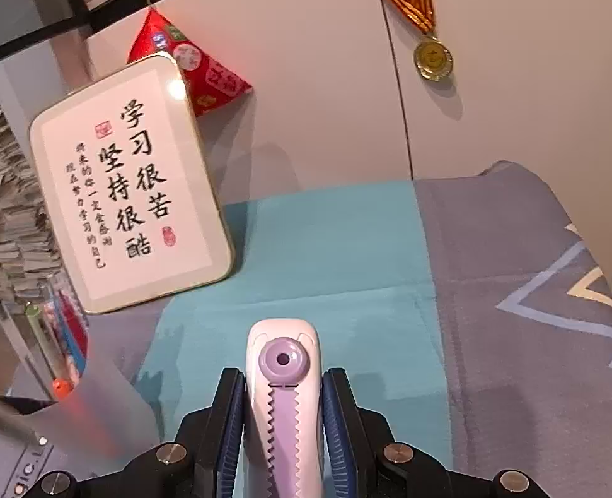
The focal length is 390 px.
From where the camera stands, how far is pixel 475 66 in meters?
0.496

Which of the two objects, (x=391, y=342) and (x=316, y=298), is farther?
(x=316, y=298)

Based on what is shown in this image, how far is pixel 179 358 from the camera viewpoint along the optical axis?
1.010ft

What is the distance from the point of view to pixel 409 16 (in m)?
0.453

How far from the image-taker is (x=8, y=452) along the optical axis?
0.247 meters

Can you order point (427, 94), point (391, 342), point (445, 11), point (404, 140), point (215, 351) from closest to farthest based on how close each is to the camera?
point (391, 342) → point (215, 351) → point (445, 11) → point (427, 94) → point (404, 140)

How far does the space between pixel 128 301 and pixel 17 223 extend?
3.142ft

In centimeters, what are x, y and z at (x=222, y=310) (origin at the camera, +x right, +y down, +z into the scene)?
(-7.5, 5.5, 34.3)

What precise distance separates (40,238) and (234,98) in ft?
2.739

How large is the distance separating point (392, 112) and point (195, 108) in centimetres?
30.3

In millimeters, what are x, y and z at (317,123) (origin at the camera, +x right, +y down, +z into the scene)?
(21, -204, 610)

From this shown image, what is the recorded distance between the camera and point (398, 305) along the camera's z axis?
0.300 m

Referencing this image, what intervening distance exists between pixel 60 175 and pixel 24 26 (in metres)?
0.407

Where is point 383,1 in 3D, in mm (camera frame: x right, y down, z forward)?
(115, -354, 468)

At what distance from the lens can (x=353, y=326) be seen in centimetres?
29.3

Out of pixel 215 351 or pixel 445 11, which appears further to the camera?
pixel 445 11

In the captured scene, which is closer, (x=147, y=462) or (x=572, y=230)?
(x=147, y=462)

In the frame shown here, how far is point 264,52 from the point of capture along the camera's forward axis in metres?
0.547

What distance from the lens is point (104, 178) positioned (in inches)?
13.94

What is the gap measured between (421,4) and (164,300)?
50.4 cm

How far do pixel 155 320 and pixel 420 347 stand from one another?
247 mm

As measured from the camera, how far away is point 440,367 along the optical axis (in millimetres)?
246

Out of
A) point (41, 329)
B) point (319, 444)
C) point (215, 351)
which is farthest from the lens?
point (215, 351)
